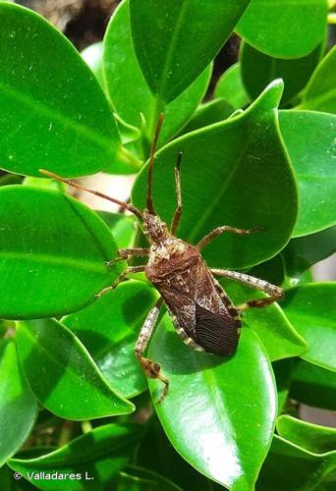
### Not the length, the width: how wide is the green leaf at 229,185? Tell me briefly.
1.9 centimeters or so.

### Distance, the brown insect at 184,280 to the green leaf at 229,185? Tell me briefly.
roughly 2.2 centimeters

